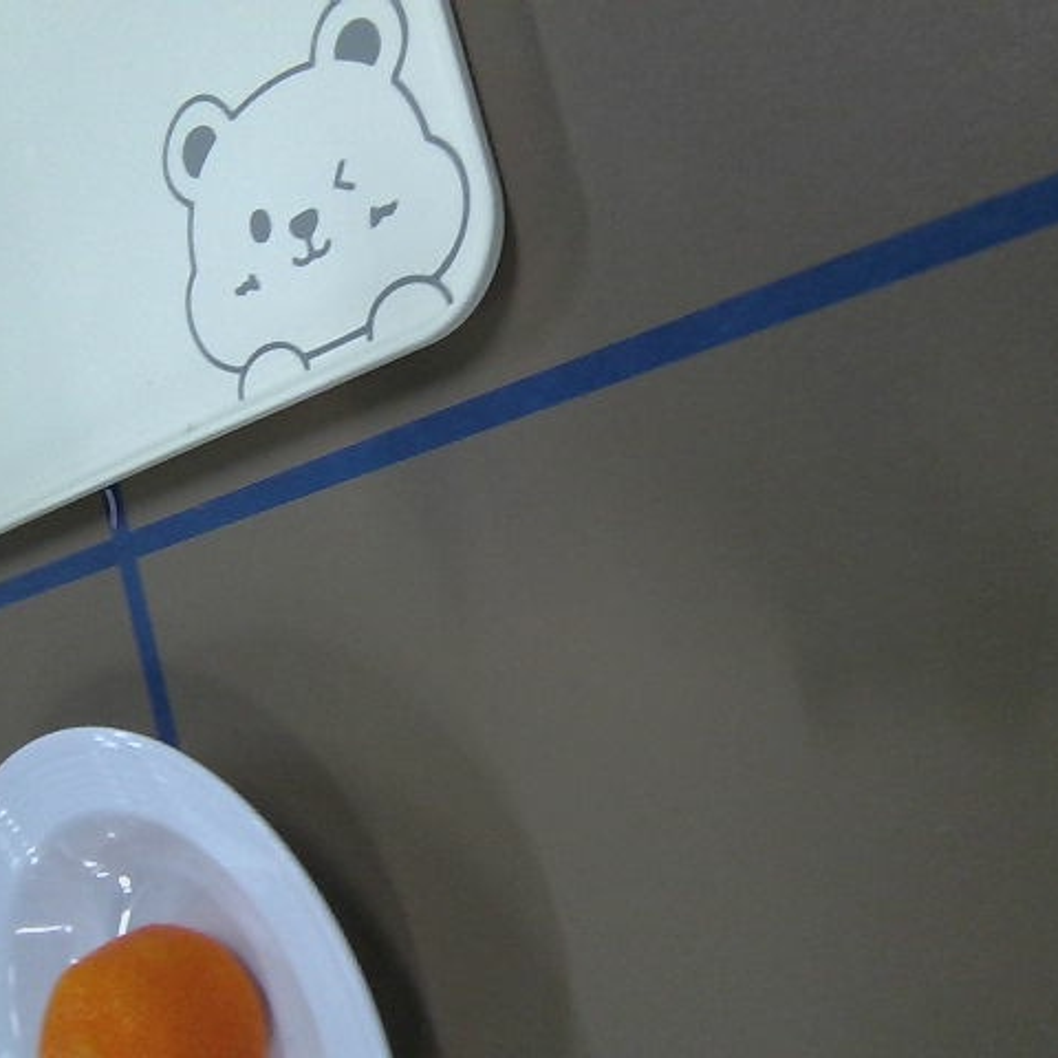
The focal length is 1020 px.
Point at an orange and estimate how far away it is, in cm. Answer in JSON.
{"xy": [164, 990], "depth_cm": 31.5}
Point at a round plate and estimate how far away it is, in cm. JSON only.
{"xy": [100, 836], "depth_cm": 35.2}
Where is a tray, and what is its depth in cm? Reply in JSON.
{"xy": [91, 236], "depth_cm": 36.7}
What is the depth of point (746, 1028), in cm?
26.0
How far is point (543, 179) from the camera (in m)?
0.274
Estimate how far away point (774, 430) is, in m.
0.246
